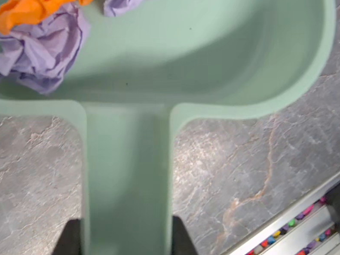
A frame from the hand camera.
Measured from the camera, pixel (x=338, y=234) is 366 mm away.
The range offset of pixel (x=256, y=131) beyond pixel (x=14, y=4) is 231 mm.
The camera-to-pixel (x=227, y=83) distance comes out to 125 mm.
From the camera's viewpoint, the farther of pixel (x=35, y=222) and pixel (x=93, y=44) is pixel (x=35, y=222).
